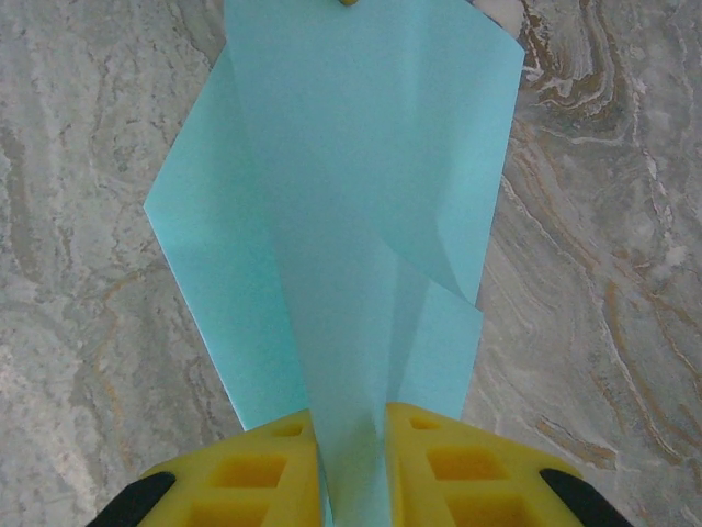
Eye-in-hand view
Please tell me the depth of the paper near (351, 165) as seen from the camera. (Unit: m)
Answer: 0.127 metres
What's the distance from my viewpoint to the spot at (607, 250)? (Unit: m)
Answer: 0.135 metres
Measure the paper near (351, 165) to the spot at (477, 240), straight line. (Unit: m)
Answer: 0.044 metres
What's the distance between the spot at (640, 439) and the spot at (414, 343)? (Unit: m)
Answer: 0.071 metres
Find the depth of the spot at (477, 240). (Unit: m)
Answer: 0.128 metres
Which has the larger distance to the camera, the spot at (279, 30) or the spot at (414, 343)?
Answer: the spot at (279, 30)
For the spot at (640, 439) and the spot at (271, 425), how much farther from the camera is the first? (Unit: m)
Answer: 0.038 metres
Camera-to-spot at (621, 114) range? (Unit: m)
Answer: 0.152 metres
